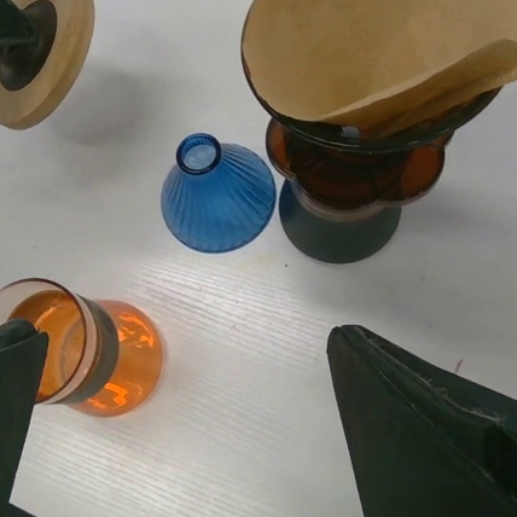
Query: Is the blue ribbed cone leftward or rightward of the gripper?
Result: right
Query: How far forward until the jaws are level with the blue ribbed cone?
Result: around 0.20 m
